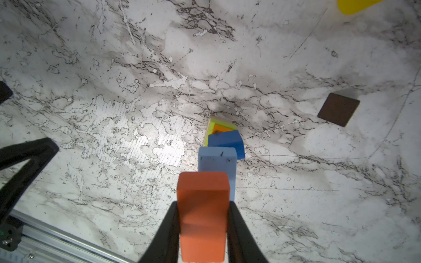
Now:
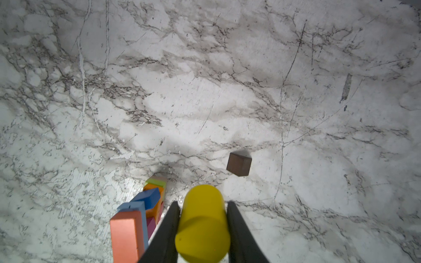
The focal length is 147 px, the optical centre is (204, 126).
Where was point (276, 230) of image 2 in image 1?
[356, 192]
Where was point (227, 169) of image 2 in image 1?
[319, 115]
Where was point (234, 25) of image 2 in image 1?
out of view
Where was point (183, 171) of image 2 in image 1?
[254, 114]
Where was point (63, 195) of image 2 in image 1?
[85, 131]
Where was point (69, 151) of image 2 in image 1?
[86, 68]
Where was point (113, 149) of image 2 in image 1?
[154, 72]
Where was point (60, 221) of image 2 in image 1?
[85, 162]
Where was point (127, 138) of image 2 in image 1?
[177, 56]
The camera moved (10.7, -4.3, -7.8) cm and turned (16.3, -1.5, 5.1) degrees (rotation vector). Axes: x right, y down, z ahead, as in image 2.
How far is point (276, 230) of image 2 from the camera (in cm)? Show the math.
Same point in image 1: (356, 192)
Lens distortion: small, but non-square pixels can throw off triangulation
Depth ≈ 25.2 cm
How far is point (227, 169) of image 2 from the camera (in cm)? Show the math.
Same point in image 1: (319, 115)
Lens distortion: small
Without the rotation = (319, 115) rotated by (-16.3, 1.5, -5.1) degrees = (327, 147)
Disparity in x = 327 - 227 = 100 px
Pixels from centre = 327 - 204 = 123 px
Depth = (focal length · move right - pixels from centre · move ahead) / disparity = (147 · 10.7 - 123 · (-7.8)) / 100 = (1572.9 - (-959.4)) / 100 = 2532.3 / 100 = 25.3 cm
